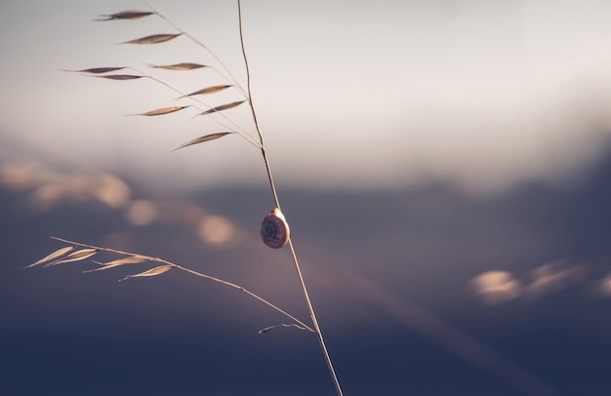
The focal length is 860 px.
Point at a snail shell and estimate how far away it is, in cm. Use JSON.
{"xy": [274, 229], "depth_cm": 27.6}
